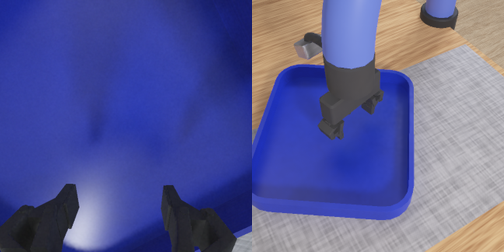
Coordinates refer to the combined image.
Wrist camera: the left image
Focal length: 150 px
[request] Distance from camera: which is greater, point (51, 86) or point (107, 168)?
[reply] Point (107, 168)
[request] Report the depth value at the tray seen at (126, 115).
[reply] ~0.119 m
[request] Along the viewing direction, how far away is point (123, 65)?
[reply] ~0.106 m
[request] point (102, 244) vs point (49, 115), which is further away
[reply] Point (102, 244)
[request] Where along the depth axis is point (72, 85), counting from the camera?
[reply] ~0.112 m
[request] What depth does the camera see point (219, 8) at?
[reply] ~0.090 m
